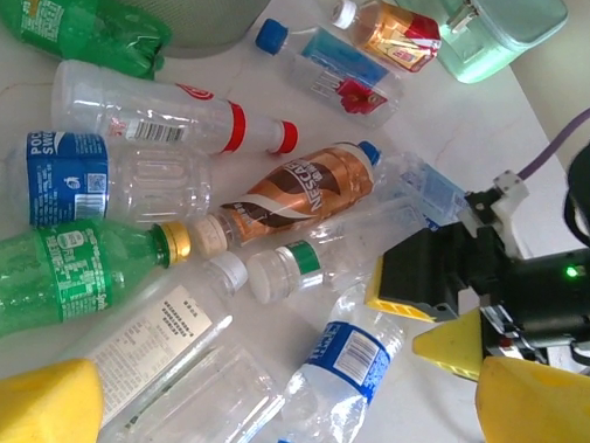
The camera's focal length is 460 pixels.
[request] From the wrist camera view, is the blue cap at (x=271, y=36) on the gripper's left side?
[reply] Yes
[request] Give the sideways, vertical and forward/back distances from the fingertips to the green bottle at (x=55, y=13). Reply in plain English.
[reply] Should be 6.6 in left, 2.3 in up and 11.3 in forward.
[request] Figure out the distance from the fingertips to the green label at (x=71, y=246). Reply in plain English.
[reply] The green label at (x=71, y=246) is 8.5 in away.
